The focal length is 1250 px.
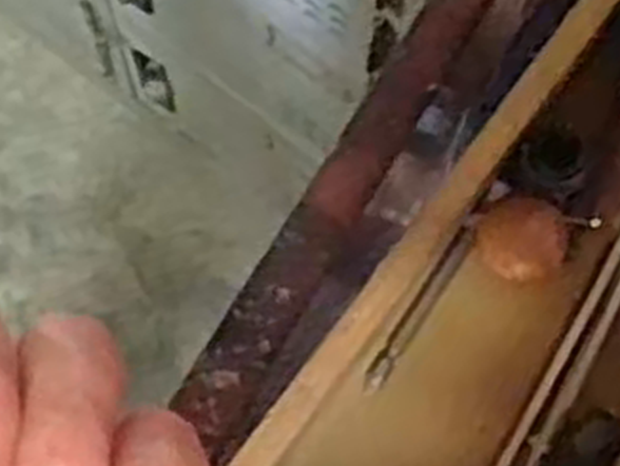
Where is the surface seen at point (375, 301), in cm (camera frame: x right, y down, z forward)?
(2.3, 2.4, 44.3)

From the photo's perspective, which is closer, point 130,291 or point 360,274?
point 360,274

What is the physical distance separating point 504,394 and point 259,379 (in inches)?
4.27

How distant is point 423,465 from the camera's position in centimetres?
47.3

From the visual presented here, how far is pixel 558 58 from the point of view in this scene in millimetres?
473

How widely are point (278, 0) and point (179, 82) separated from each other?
32.3 cm

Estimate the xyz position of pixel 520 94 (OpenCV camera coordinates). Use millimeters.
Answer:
(79, -52, 468)

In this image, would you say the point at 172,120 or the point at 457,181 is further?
the point at 172,120

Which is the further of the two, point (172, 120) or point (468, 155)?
point (172, 120)

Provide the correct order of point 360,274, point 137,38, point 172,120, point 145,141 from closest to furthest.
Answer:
point 360,274
point 137,38
point 172,120
point 145,141

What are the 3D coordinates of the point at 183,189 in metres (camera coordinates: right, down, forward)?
(-0.142, -0.049, 1.398)

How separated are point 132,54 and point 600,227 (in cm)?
70.9

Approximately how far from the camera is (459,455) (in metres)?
0.47

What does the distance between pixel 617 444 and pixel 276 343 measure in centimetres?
13.2

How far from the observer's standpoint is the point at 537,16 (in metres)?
0.47

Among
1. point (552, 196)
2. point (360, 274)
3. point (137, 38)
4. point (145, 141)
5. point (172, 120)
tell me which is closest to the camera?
point (360, 274)

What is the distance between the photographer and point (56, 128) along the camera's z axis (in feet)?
4.65

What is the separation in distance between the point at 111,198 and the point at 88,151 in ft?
0.20

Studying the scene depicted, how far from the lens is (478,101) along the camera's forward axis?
0.46 m

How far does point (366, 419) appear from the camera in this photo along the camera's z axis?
1.555 feet

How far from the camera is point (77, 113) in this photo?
1416mm

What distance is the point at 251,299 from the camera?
0.42 m

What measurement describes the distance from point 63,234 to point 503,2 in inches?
39.73
